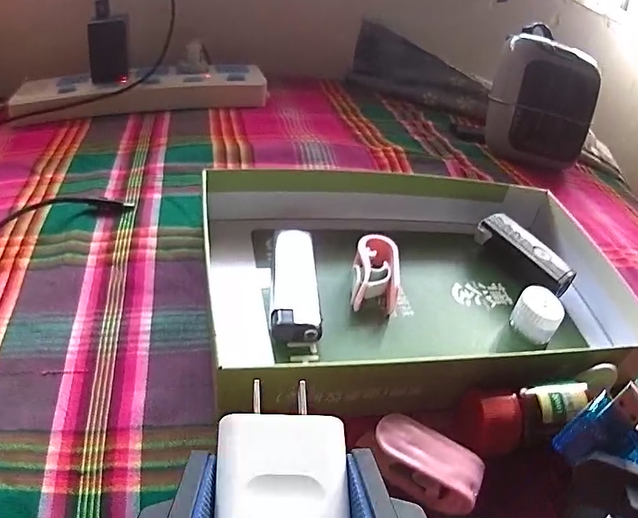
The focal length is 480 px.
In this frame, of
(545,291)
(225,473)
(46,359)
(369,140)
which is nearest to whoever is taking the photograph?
(225,473)

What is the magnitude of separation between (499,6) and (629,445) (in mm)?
585

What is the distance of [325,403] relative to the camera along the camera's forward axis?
174 millimetres

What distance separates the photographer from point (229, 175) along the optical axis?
0.872 feet

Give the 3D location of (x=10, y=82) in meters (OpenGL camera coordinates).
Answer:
(-0.352, 0.228, -0.454)

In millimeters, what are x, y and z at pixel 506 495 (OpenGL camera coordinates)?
(80, -93, -167)

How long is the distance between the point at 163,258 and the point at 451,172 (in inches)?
10.09

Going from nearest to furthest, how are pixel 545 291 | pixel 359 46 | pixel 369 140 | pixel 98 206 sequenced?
1. pixel 545 291
2. pixel 98 206
3. pixel 369 140
4. pixel 359 46

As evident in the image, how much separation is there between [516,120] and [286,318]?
1.106ft

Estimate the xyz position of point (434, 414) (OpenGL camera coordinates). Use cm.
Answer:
(5.0, -6.5, -19.3)

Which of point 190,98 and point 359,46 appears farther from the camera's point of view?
point 359,46

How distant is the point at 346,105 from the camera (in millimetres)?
494

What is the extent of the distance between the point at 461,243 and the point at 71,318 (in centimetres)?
23.4

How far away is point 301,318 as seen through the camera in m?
0.209

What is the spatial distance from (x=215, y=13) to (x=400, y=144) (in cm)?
26.2

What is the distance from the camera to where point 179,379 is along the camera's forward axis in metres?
0.189

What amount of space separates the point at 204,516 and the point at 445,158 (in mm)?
392

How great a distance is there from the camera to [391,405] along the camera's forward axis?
0.601ft

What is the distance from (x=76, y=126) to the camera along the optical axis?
388mm

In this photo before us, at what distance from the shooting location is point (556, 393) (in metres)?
0.173

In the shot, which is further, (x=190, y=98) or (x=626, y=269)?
(x=190, y=98)

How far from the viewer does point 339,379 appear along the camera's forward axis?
16.5cm

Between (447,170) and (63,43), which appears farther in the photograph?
(63,43)
